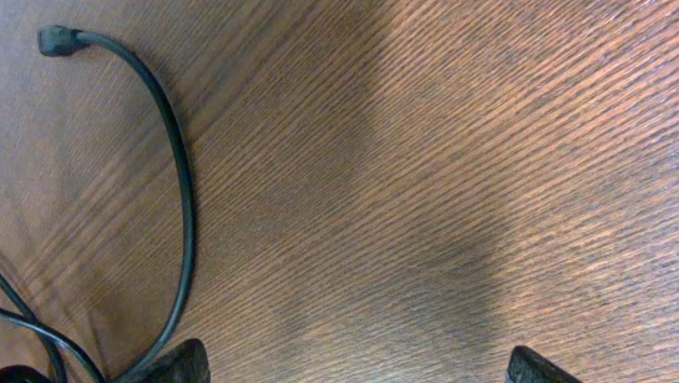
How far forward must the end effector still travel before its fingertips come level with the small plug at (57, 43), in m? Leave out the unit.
0.177
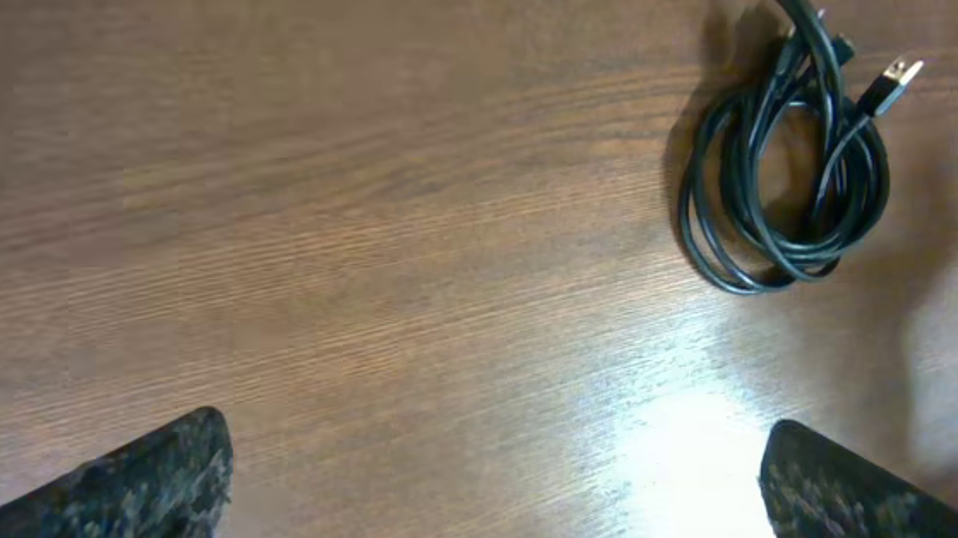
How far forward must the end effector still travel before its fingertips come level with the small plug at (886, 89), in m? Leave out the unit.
0.236
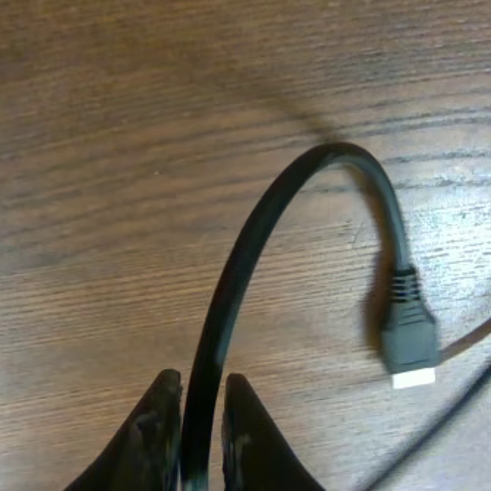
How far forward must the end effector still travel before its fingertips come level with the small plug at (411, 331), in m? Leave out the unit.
0.078
